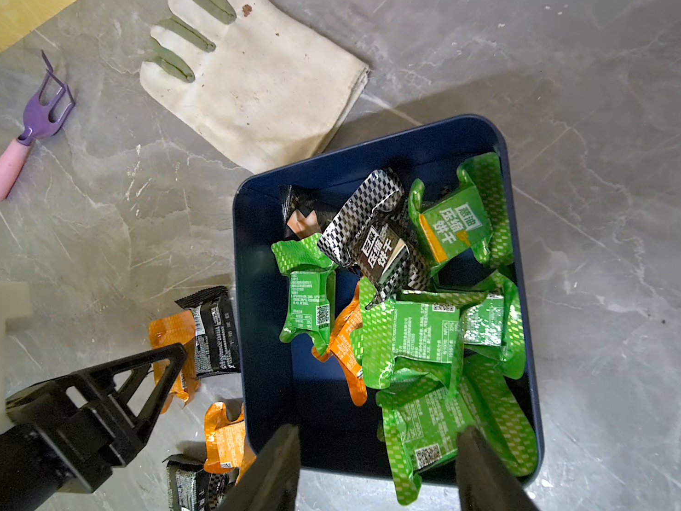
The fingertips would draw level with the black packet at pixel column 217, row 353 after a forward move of 15.8 centimetres.
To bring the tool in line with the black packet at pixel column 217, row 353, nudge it left.
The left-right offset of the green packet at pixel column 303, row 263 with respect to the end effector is 5.6 centimetres left.
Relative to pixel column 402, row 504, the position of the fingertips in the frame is higher.
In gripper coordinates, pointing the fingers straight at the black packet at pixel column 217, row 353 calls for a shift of 14.3 centimetres left and 10.7 centimetres down.
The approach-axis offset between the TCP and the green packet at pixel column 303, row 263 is 16.3 centimetres.
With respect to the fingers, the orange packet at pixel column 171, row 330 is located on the left.
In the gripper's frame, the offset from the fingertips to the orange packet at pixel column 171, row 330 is 20.7 centimetres left, 11.0 centimetres down and 19.4 centimetres forward.
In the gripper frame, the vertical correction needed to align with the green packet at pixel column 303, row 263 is 2.3 centimetres down.
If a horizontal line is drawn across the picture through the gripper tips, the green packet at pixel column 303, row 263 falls above it.
